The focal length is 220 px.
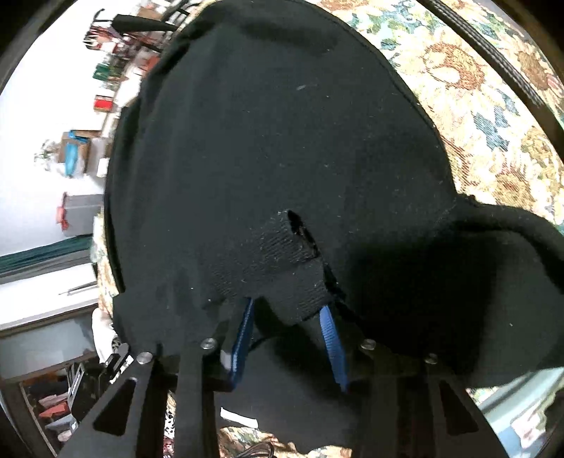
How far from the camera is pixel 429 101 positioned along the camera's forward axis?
104 mm

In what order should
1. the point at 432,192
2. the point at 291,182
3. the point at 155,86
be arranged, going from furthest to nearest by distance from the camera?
the point at 155,86 > the point at 291,182 > the point at 432,192

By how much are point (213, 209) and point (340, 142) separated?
11.8 centimetres

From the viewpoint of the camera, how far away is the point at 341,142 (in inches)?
5.11

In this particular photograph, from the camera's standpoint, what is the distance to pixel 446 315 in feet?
0.325

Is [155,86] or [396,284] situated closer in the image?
[396,284]

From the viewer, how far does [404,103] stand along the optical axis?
106mm

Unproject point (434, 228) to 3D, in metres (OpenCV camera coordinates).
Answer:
(0.090, -0.007, 0.105)

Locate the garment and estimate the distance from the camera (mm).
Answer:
[247, 148], 165 mm

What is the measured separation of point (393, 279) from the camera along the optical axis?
0.116 metres

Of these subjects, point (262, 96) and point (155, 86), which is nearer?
point (262, 96)

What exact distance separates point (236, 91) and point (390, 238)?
0.604 feet

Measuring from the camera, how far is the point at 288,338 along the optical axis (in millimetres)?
149

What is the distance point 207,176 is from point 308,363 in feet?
0.591

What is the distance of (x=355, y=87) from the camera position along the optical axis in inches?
4.71

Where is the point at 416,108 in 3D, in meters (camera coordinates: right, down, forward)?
(0.090, -0.087, 0.103)

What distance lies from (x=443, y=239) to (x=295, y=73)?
16.4 cm

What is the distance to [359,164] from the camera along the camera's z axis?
4.95 inches
